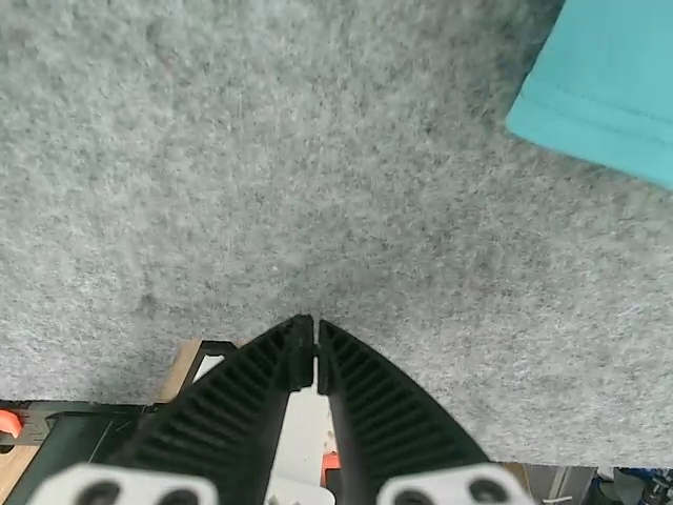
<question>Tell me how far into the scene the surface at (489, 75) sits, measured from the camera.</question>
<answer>The surface at (489, 75) sits about 15.7 centimeters away.</answer>
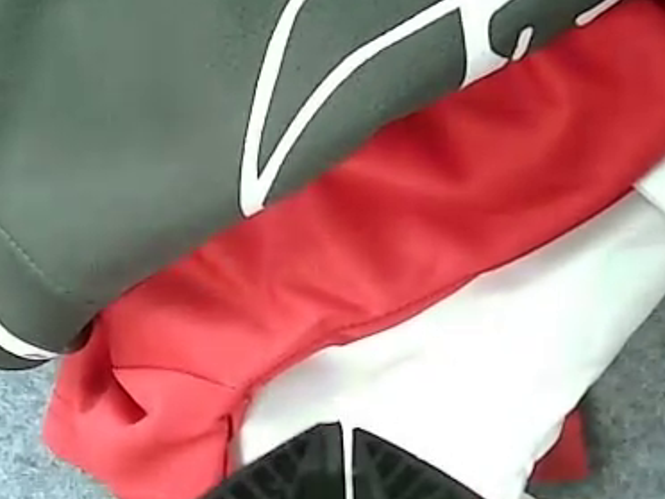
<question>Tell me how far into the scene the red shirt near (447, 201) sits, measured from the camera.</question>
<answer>The red shirt near (447, 201) sits about 17.6 centimeters away.</answer>
